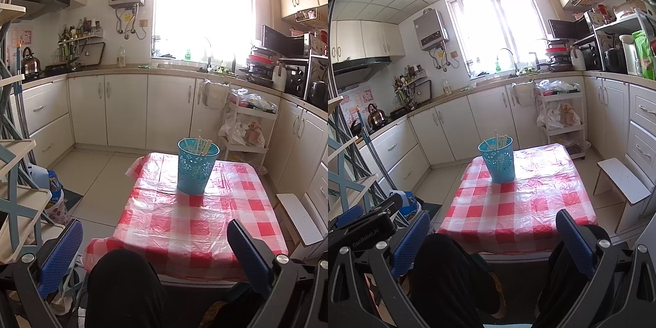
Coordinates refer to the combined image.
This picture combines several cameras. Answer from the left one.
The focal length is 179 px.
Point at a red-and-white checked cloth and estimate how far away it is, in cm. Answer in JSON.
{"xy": [184, 229], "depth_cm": 49.5}
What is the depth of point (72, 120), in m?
1.613
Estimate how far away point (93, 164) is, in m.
1.568
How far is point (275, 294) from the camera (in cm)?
4.2
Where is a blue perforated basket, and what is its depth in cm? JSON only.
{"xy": [197, 167], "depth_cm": 55.5}
